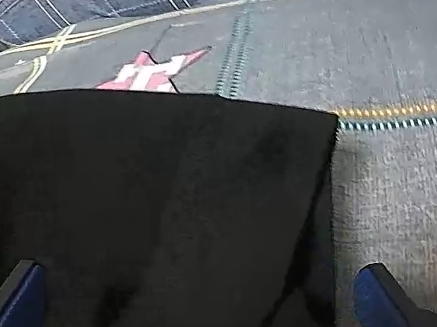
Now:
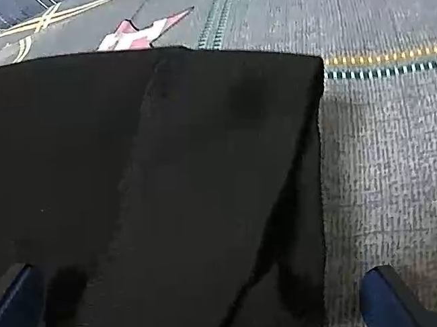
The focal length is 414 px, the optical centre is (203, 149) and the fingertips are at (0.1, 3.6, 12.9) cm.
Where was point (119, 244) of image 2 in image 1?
[158, 269]
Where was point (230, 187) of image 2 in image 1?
[258, 226]
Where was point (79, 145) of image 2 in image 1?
[118, 179]
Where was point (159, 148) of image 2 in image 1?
[195, 188]
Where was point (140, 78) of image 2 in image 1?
[177, 124]
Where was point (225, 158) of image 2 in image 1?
[254, 201]
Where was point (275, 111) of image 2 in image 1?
[296, 162]
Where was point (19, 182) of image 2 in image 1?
[57, 208]
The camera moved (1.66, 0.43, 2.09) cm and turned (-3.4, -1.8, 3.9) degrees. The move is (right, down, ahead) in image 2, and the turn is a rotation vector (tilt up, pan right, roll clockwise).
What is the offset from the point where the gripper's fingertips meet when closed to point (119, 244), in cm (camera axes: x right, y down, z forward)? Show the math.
Match in image 1: (158, 269)
Lens distortion: small
With the camera's turn undone = (158, 269) rotated by (3.4, 1.8, -3.9) degrees = (179, 245)
Shift in x = 179 - 119 = 60 px
Pixels from centre = 179 - 203 = -24 px
Depth = (focal length * move right - pixels from centre * move ahead) / shift = (414 * 1.66 - (-24) * 2.09) / 60 = (687.24 - (-50.16)) / 60 = 737.4 / 60 = 12.3 cm
Right of the camera = (x - centre x) * depth / focal length = (119 - 203) * 12.3 / 414 = -2.5 cm
Down from the camera = (y - centre y) * depth / focal length = (244 - 149) * 12.3 / 414 = 2.8 cm
Offset = (right, down, depth) - fingertips = (-2.5, 2.8, 12.3) - (0.1, 3.6, 12.9) = (-2.6, -0.8, -0.6) cm
Would the fingertips close on that exact spot? maybe
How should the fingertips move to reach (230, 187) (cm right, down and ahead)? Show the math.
Match in image 1: (258, 226)
Lens distortion: small
With the camera's turn undone = (258, 226) rotated by (3.4, 1.8, -3.9) degrees = (275, 197)
Shift in x = 275 - 230 = 45 px
Pixels from centre = 275 - 203 = 72 px
Depth = (focal length * move right - pixels from centre * move ahead) / shift = (414 * 1.66 - 72 * 2.09) / 45 = (687.24 - 150.48) / 45 = 536.76 / 45 = 11.9 cm
Right of the camera = (x - centre x) * depth / focal length = (230 - 203) * 11.9 / 414 = 0.8 cm
Down from the camera = (y - centre y) * depth / focal length = (187 - 149) * 11.9 / 414 = 1.1 cm
Offset = (right, down, depth) - fingertips = (0.8, 1.1, 11.9) - (0.1, 3.6, 12.9) = (0.7, -2.5, -1.0) cm
Would the fingertips close on that exact spot? no
